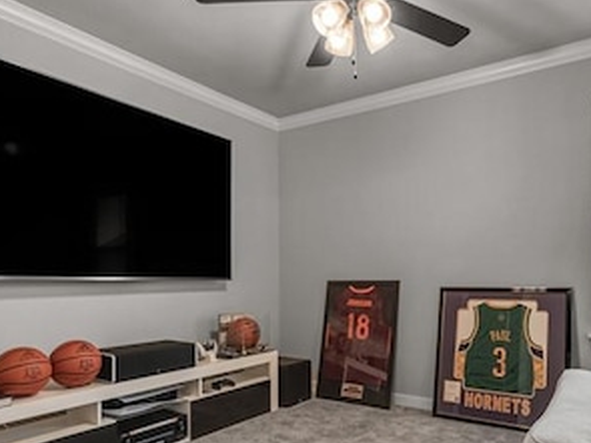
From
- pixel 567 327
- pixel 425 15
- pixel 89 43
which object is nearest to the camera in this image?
pixel 425 15

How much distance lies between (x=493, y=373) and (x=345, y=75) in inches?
93.4

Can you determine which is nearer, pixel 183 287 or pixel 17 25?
pixel 17 25

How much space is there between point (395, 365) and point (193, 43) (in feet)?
8.68

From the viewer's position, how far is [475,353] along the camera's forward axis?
3077mm

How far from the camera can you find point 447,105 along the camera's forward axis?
356 cm

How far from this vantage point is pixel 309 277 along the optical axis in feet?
13.7

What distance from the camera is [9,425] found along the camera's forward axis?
250 cm

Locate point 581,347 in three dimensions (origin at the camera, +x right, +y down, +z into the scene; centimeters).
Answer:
(187, 82, 275)

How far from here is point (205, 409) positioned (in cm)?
295

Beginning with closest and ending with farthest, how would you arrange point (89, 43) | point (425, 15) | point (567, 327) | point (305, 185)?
point (425, 15)
point (567, 327)
point (89, 43)
point (305, 185)

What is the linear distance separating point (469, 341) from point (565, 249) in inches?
35.3

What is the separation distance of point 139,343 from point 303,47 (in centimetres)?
219

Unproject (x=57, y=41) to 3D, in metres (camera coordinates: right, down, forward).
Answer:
(-1.34, -1.00, 3.16)

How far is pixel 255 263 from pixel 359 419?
1659 millimetres

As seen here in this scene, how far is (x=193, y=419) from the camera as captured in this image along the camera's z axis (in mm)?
2878

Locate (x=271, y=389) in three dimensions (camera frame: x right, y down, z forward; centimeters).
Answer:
(-15, 127, 342)

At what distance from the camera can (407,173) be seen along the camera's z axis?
372cm

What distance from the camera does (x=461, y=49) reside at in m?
3.11

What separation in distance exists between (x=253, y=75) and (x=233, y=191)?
0.92 m

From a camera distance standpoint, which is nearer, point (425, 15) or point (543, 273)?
point (425, 15)

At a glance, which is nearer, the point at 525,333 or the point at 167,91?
the point at 525,333

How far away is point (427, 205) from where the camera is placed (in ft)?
11.8
